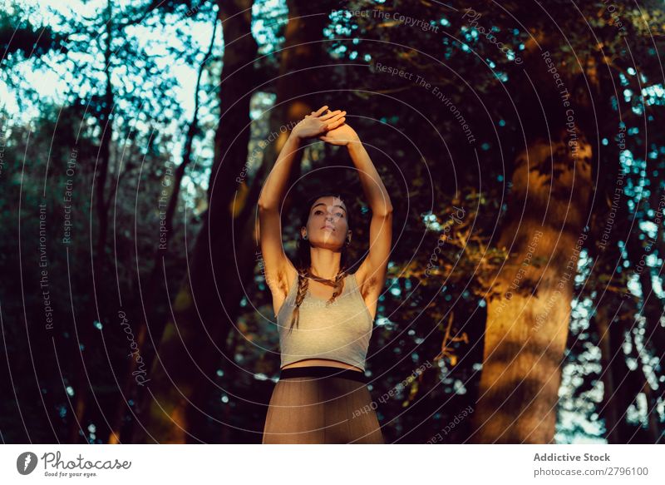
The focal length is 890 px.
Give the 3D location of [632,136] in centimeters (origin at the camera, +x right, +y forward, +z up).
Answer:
(427, 1268, 152)

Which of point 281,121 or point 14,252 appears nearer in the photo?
point 281,121

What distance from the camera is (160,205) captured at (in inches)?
653

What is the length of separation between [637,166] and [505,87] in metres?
2.86

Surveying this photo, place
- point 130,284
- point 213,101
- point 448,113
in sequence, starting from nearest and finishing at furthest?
1. point 448,113
2. point 213,101
3. point 130,284

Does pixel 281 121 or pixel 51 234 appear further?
pixel 51 234

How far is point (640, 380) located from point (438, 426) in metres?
3.99

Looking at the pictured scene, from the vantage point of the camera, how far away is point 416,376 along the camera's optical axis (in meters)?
11.9

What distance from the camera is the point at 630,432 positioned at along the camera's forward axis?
58.3 ft

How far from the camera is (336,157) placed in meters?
14.6

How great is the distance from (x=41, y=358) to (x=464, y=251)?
12349 mm

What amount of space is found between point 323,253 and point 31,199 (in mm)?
13673

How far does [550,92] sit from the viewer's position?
33.8ft

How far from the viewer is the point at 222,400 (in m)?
20.9

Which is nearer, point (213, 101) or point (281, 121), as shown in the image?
point (281, 121)

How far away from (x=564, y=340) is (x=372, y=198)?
16.8 feet

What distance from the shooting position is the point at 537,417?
31.3 feet

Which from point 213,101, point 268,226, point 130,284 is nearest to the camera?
point 268,226

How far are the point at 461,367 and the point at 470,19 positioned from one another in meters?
4.99

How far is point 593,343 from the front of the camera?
15.8m

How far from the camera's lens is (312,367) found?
524 cm

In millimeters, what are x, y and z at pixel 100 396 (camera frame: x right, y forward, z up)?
(-5281, 20234, -3496)

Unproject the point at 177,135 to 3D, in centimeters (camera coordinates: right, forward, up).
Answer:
(-250, 1433, 173)
